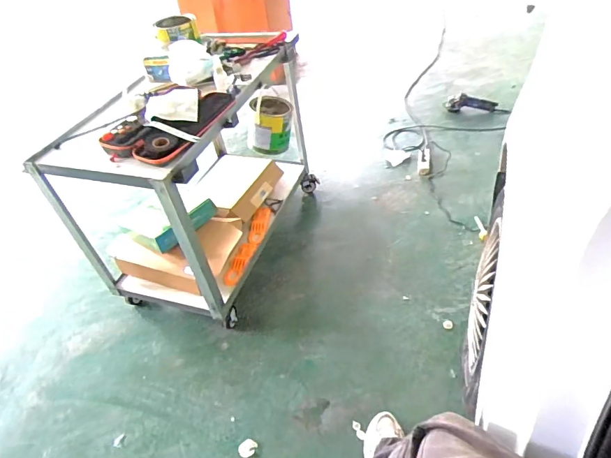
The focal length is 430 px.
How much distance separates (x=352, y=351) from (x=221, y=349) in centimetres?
47.6

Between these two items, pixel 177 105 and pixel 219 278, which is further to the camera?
pixel 219 278

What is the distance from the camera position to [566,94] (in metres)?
0.990

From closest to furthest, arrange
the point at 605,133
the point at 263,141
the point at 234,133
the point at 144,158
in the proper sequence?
1. the point at 605,133
2. the point at 144,158
3. the point at 263,141
4. the point at 234,133

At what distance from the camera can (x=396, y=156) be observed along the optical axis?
2.231 m

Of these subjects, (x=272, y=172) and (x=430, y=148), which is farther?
(x=430, y=148)

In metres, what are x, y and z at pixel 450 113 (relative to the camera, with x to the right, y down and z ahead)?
(0.836, -0.665, 2.469)

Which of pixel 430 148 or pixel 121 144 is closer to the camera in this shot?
pixel 121 144

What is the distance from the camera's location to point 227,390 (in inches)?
56.00

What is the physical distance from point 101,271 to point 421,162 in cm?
152.6

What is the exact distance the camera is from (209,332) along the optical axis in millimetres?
1617

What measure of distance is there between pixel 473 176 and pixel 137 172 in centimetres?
144.3

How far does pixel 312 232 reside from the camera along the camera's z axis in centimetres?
193.9

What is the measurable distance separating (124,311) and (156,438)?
1.881ft

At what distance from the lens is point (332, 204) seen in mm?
2059

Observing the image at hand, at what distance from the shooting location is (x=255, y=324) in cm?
160.7

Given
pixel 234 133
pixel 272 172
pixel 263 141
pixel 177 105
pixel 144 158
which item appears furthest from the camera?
pixel 234 133

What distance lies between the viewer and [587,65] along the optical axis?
0.990 metres

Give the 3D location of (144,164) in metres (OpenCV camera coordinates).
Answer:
(-0.435, -0.175, 1.163)

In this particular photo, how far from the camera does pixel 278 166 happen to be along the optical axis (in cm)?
192.9

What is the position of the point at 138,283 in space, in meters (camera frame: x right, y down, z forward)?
(-0.648, 0.213, 1.666)

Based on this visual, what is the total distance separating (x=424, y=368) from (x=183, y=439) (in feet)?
2.608

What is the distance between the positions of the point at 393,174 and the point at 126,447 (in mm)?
1577
